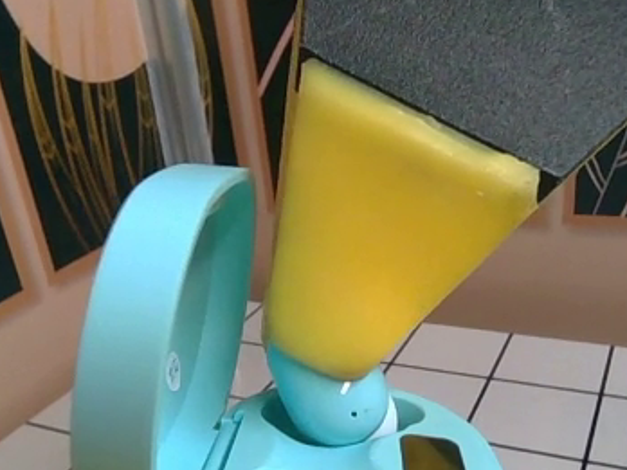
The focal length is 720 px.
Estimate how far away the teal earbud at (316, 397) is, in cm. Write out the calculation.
True span: about 1.6 cm
Edge pixels: (276, 388), (385, 413)
Span in pixels = sqrt((385 - 276)^2 + (413 - 388)^2) = 112 px
Distance from the camera = focal length * true span / span in pixels = 720 * 1.6 / 112 = 10.3 cm
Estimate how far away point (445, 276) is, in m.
0.094
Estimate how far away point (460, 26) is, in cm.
8.8
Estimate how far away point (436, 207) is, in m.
0.090
